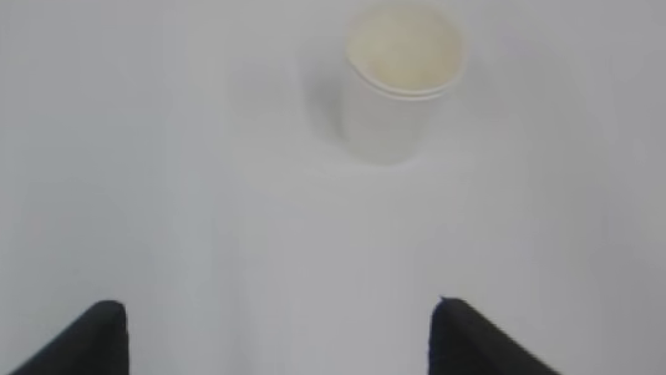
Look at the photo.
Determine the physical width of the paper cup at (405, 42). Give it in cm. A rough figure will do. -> approx. 6 cm
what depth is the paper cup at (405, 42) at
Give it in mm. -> approx. 355 mm
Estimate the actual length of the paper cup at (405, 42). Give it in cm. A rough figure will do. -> approx. 10 cm
